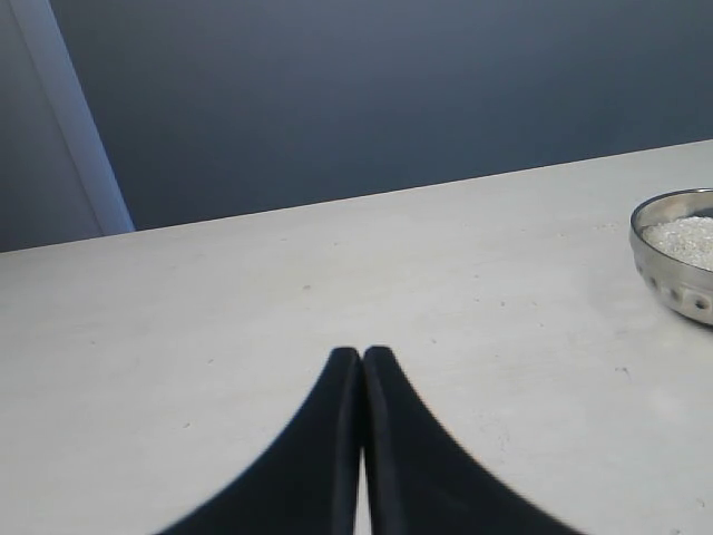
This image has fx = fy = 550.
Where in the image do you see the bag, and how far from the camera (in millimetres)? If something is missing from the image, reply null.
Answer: null
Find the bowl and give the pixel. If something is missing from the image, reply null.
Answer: [668, 280]
